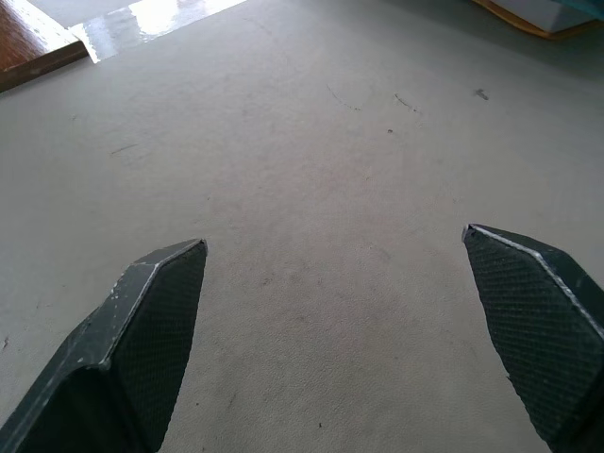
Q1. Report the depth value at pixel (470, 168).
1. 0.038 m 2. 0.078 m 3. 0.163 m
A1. 3

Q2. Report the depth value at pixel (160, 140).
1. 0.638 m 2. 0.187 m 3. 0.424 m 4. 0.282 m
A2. 2

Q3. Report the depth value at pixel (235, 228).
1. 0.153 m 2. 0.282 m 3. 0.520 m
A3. 1

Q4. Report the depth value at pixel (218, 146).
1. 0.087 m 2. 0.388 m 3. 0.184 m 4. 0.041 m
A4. 3

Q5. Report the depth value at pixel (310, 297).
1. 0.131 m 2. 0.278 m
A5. 1

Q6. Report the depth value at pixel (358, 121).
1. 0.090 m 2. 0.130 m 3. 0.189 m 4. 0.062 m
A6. 3

